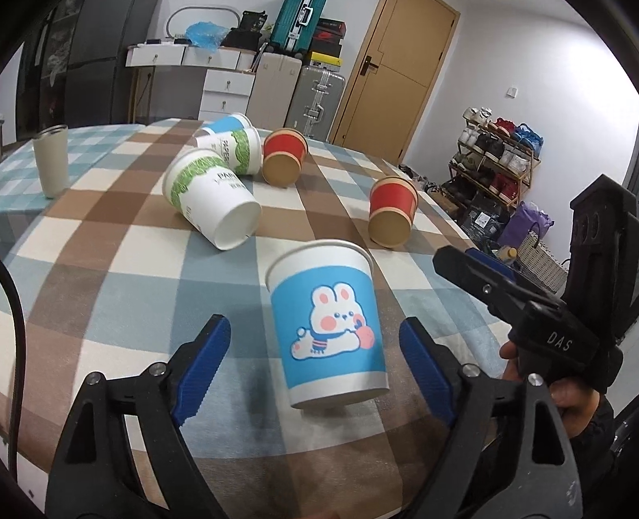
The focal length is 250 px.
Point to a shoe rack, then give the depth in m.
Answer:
(496, 158), 1.340 m

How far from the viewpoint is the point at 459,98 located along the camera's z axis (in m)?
1.83

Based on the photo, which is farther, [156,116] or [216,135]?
[156,116]

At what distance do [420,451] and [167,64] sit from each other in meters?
2.00

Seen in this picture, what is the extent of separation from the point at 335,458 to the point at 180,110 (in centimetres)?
235.4

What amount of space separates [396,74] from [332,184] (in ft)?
8.00

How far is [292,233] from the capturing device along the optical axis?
26.7 cm

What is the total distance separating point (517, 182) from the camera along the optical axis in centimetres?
125.2

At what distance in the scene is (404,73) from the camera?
6.361ft

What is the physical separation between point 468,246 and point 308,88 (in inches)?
64.59

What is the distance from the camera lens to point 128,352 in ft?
0.38

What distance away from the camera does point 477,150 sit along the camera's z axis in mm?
1467

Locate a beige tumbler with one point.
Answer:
(53, 160)

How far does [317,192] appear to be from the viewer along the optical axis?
368mm

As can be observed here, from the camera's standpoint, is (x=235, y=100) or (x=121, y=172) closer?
(x=121, y=172)

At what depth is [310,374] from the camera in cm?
10.9

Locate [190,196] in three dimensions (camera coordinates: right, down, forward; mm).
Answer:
(-108, -53, 186)

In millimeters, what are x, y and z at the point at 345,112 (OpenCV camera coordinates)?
(258, -1430, 2136)
